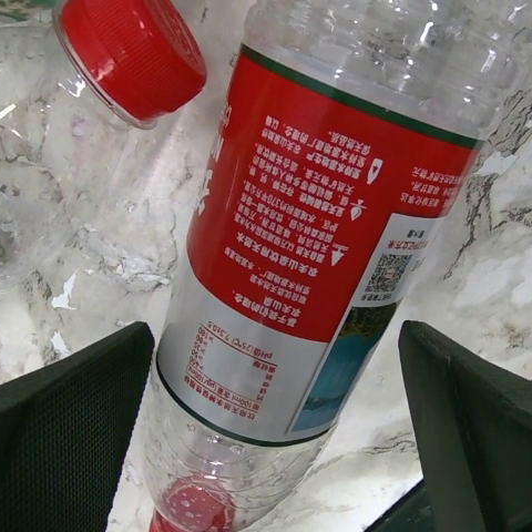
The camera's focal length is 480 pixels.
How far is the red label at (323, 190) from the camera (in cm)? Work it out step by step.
Actual size ≈ 5.1 cm
Edge pixels: (268, 326), (360, 100)
Size in the image = √((360 − 268)² + (326 − 100)²) = 244 px
Distance = focal length × actual size / size in the image = 480 × 5.1 / 244 = 10.0 cm
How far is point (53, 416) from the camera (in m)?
0.09
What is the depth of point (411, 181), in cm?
9.6
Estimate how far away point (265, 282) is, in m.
0.10
